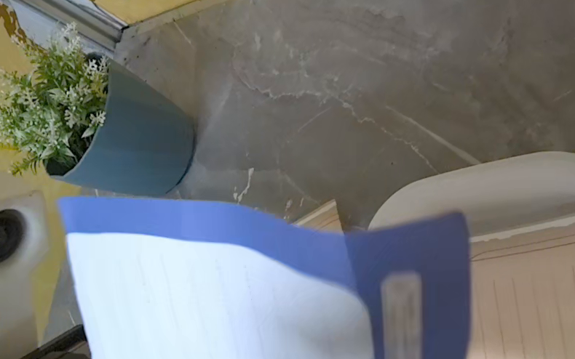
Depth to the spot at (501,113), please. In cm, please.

about 36.4 centimetres

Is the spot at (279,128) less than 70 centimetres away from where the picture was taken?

yep

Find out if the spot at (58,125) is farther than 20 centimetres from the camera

yep

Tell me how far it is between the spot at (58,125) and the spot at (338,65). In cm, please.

about 27.0 centimetres

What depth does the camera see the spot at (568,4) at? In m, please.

about 0.357 metres

